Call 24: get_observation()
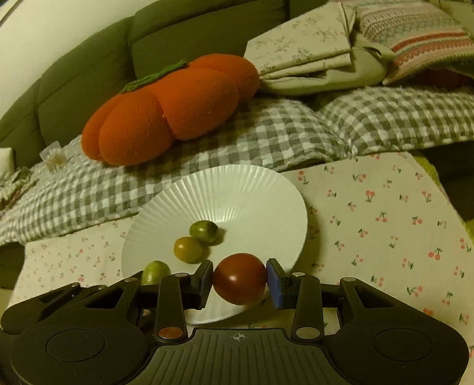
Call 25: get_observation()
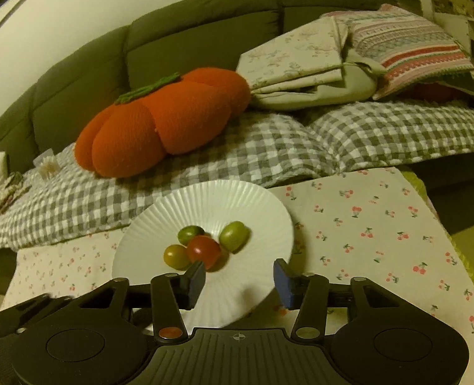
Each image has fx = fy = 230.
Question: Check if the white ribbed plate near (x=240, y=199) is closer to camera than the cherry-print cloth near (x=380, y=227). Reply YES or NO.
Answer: NO.

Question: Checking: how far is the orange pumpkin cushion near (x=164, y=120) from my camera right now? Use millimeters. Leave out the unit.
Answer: 320

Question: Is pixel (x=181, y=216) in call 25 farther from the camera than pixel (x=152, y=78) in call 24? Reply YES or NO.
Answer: NO.

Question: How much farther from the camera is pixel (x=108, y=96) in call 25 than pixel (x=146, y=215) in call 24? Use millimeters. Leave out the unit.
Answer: 451

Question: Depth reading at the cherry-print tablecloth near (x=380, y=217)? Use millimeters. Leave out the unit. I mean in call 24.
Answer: 227

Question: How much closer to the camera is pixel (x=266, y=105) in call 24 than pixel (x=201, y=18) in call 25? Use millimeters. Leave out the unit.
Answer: 218

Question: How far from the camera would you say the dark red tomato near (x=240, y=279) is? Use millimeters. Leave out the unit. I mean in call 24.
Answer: 121

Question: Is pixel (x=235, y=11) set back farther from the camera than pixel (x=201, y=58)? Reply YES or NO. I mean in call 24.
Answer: YES.

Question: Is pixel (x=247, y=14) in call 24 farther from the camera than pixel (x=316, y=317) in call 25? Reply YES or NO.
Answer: YES.

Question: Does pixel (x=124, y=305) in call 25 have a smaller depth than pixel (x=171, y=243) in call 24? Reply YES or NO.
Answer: YES.

